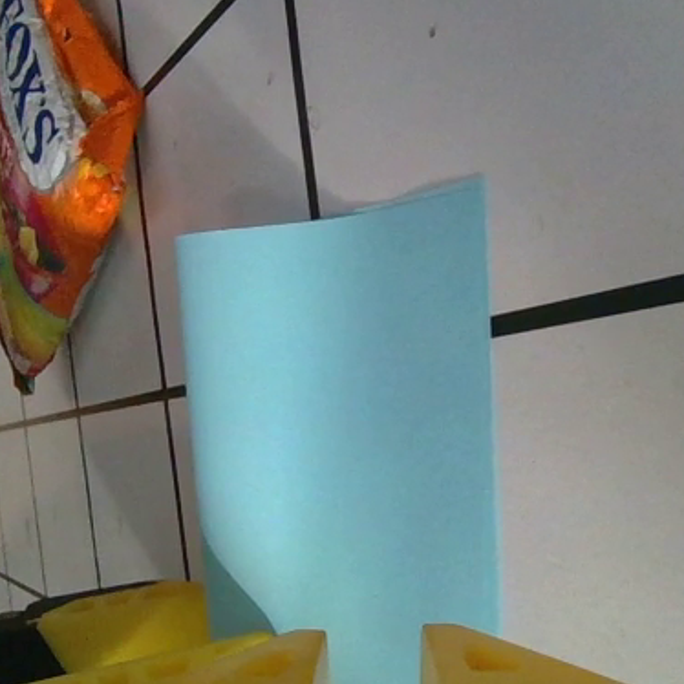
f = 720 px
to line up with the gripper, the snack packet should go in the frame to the right.
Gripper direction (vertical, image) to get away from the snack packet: down.
